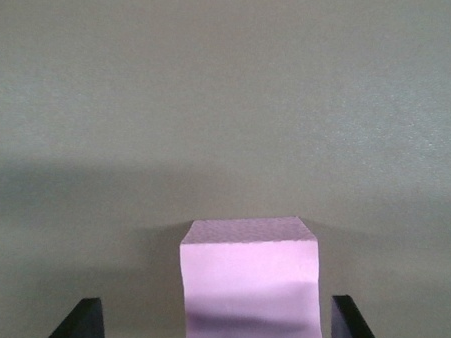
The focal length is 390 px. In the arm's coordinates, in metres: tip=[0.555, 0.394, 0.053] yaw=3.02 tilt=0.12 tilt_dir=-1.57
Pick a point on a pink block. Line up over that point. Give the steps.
Pink block: pixel (249, 304)
Where the gripper would land: (217, 302)
Offset right in the picture ≈ 0.013 m
Offset up in the picture ≈ 0.001 m
Picture right, in the arm's axes = (cos(yaw), sin(yaw)) = (cos(3.02), sin(3.02)) = (-0.993, 0.121)
Picture up, in the arm's axes = (-sin(yaw), cos(yaw)) = (-0.121, -0.993)
Move = offset right * picture right + offset up * picture up = 0.013 * (-0.993, 0.121) + 0.001 * (-0.121, -0.993) = (-0.013, 0.001) m
Target = tip + move = (0.555, 0.394) + (-0.013, 0.001) = (0.542, 0.395) m
Distance to move = sqrt((-0.013)^2 + 0.001^2) = 0.013 m
Lined up before the move (within 0.02 m)? 0.013 < 0.02, so yes
